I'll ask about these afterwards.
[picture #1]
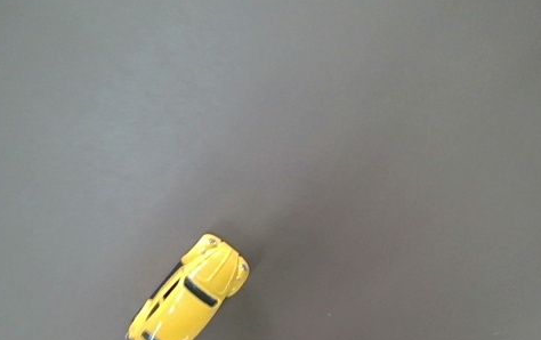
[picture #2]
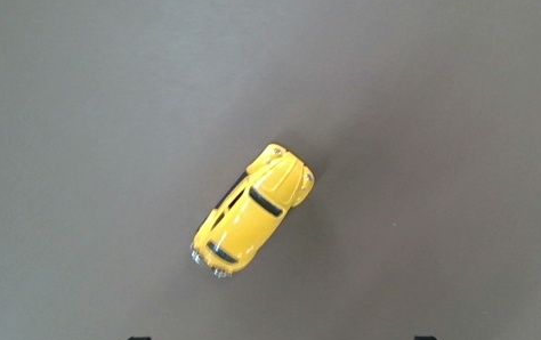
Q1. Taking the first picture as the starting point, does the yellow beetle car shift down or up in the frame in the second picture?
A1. up

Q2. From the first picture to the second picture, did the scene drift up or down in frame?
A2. up

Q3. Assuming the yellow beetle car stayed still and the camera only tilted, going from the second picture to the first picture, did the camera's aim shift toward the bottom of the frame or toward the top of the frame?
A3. toward the top of the frame

